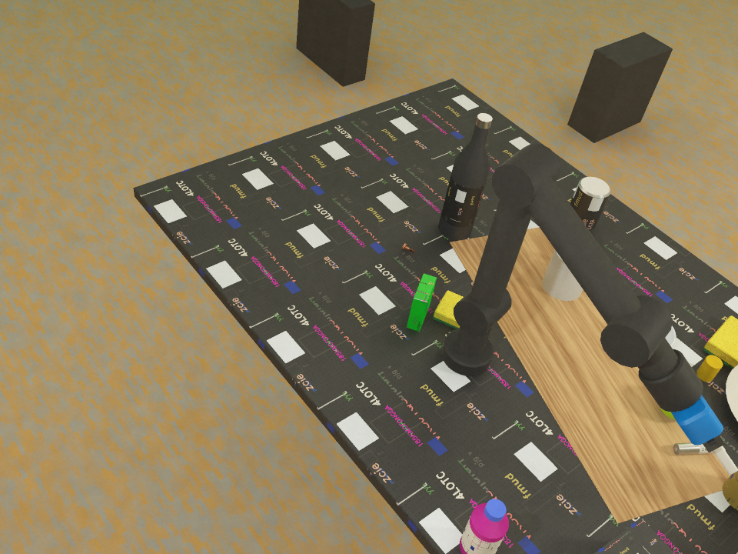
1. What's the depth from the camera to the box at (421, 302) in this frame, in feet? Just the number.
4.9
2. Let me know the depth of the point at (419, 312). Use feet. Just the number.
4.9
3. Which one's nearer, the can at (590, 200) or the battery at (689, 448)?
battery
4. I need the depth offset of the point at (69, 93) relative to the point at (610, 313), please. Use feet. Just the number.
7.0
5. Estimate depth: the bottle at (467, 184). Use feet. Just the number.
5.3
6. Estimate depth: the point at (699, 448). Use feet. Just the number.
4.6
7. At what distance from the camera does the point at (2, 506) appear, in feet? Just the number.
6.5
